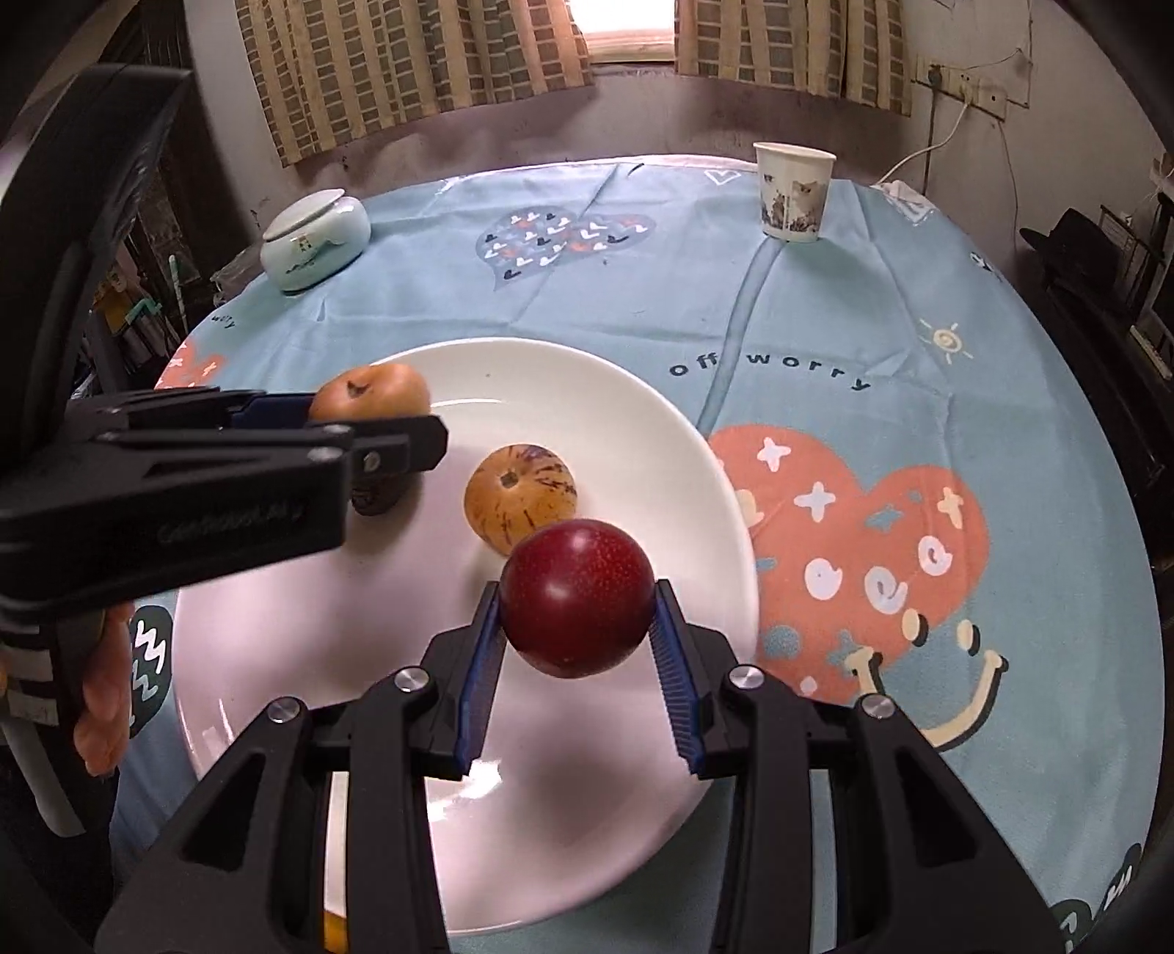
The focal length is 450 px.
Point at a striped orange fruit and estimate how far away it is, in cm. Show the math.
Location: (522, 496)
Opposite edges: (469, 523), (565, 464)
Apparent size = sqrt((565 - 469)^2 + (523 - 464)^2) = 113 px
True size ≈ 4.2 cm
Distance from the camera = focal length * true size / apparent size = 450 * 4.2 / 113 = 16.7 cm
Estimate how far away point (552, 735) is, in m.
0.134
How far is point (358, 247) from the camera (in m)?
0.411
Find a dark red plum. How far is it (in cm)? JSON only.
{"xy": [578, 606], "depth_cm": 9.6}
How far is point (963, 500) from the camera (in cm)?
15.6
